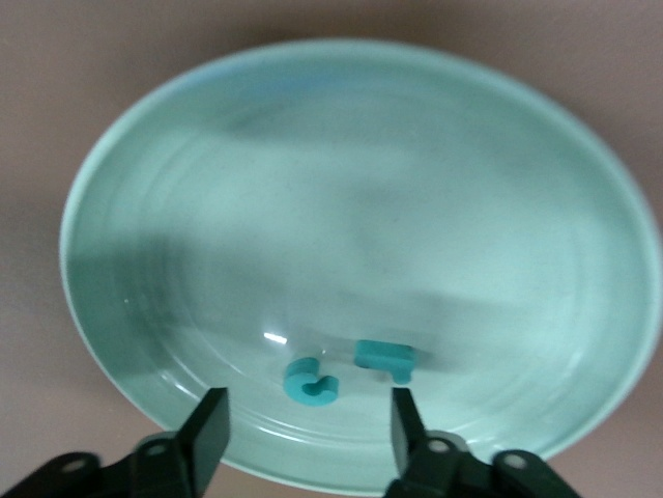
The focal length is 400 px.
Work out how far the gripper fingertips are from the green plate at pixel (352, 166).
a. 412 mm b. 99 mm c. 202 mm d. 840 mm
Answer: b
